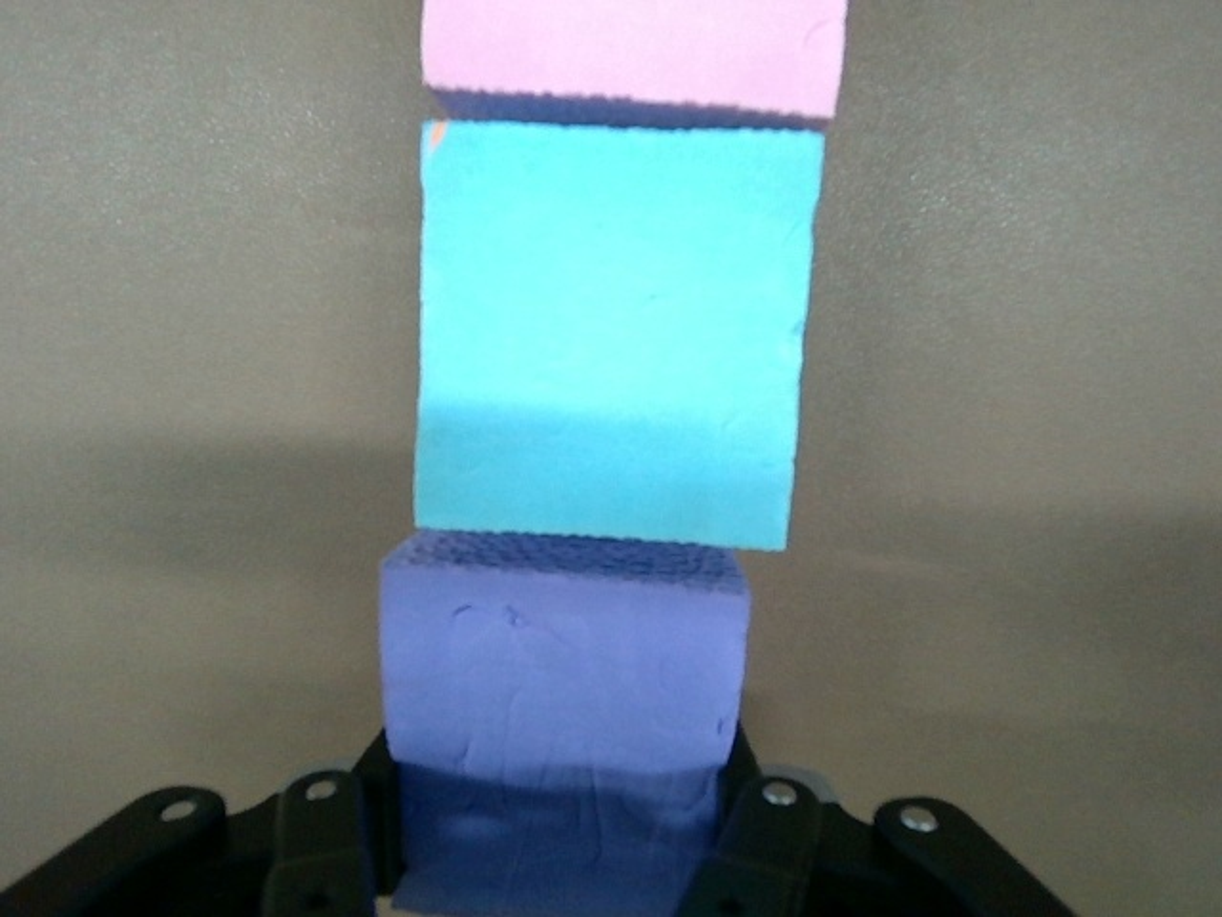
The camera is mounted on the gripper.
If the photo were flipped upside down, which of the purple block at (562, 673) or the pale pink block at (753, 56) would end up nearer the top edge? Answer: the purple block
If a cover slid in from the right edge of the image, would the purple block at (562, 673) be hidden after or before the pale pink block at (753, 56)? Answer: after
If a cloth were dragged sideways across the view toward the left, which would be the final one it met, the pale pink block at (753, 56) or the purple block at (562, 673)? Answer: the purple block
